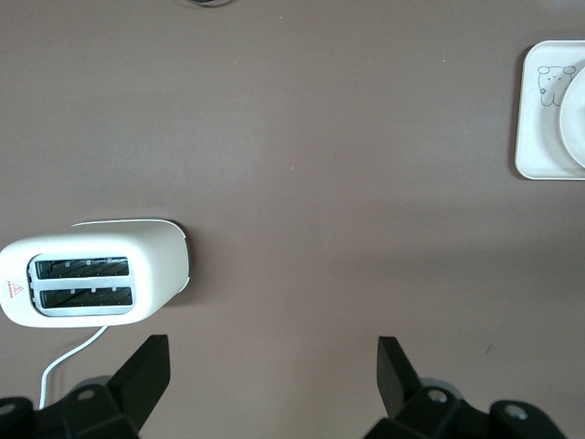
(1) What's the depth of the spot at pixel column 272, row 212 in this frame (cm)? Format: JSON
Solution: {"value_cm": 61.9}
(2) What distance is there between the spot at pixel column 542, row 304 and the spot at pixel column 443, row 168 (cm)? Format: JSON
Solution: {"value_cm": 30.5}
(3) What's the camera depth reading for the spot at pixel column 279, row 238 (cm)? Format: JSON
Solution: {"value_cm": 62.4}
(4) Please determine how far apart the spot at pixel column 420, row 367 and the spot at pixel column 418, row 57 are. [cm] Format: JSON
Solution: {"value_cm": 54.5}
